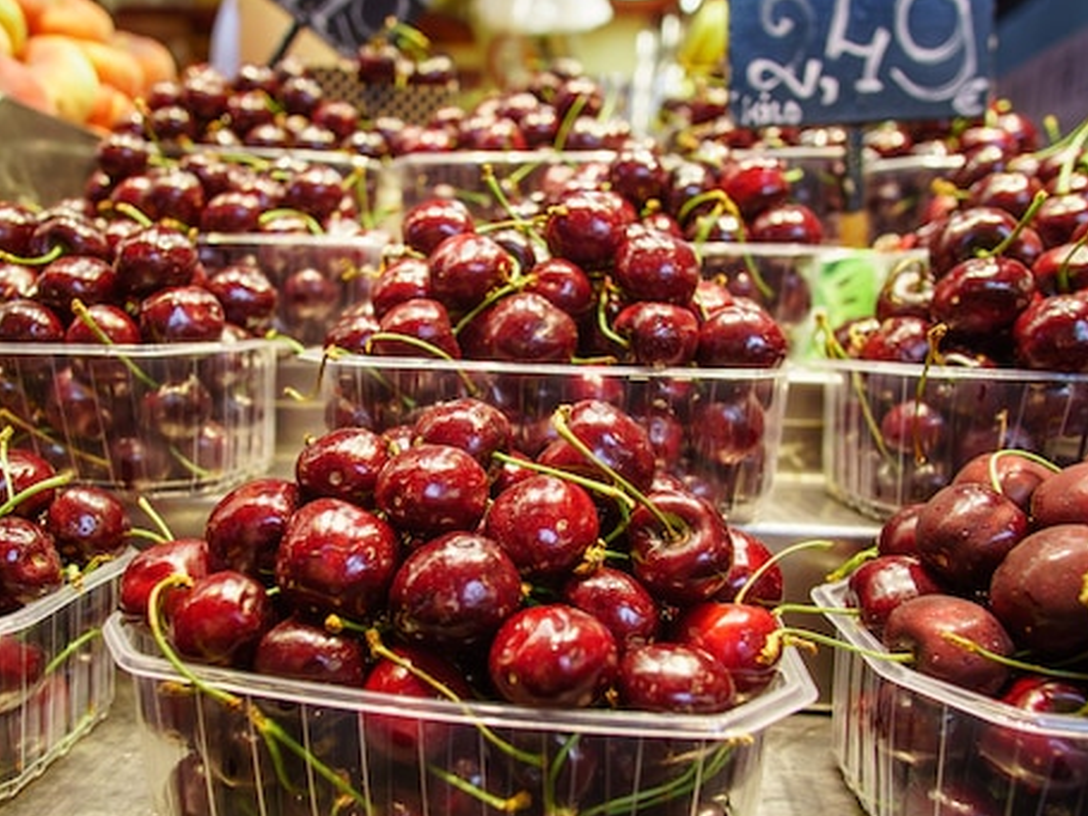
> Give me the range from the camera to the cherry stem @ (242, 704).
It's roughly 11.4 inches from the lens.
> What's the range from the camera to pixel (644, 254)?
Around 15.1 inches.
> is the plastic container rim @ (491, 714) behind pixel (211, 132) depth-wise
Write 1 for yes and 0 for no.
0
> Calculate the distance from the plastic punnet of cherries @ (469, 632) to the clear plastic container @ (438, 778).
approx 1.3 inches
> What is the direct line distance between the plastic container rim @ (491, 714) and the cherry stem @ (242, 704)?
~2.2 inches
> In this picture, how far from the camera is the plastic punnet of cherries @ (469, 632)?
Looks like 11.0 inches.
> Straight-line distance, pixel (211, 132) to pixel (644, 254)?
Best guess: 12.6 inches.
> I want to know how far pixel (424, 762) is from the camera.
Somewhere near 11.2 inches.
